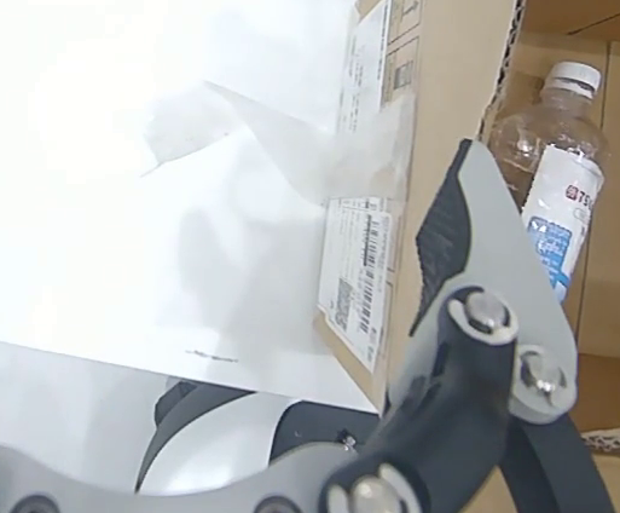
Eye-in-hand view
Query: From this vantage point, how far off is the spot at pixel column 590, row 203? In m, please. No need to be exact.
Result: 0.39 m
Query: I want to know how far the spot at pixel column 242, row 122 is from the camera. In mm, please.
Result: 409 mm
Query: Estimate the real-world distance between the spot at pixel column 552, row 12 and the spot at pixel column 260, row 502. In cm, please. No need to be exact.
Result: 39 cm
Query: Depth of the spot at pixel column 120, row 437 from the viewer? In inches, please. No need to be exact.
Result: 41 in
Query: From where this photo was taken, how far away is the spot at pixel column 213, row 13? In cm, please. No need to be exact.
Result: 39 cm
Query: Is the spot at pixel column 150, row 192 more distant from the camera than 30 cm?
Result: yes
